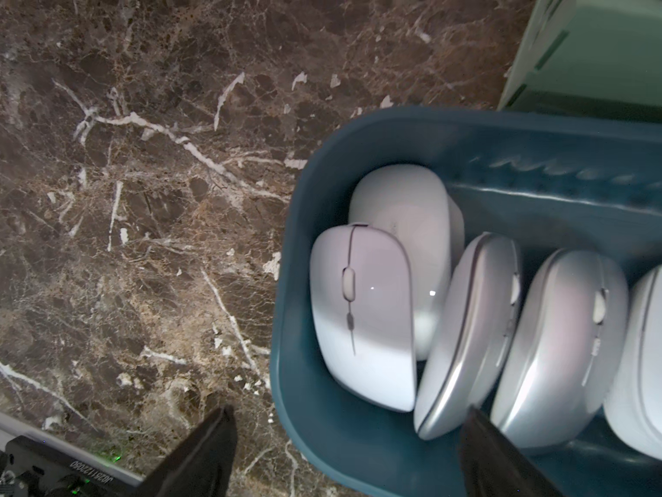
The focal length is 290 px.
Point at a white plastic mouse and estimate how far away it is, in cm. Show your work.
Location: (560, 369)
Edge pixels: (535, 449), (596, 253)
Size in the image = √((596 − 535)² + (449 − 253)²) = 205 px
True size ≈ 10.0 cm
Distance from the camera = focal length × true size ÷ size in the image = 290 × 10.0 ÷ 205 = 14.1 cm
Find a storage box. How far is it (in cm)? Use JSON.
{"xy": [647, 193], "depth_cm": 14.7}
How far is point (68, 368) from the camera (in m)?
0.266
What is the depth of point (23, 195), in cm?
26.0
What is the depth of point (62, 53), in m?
0.237
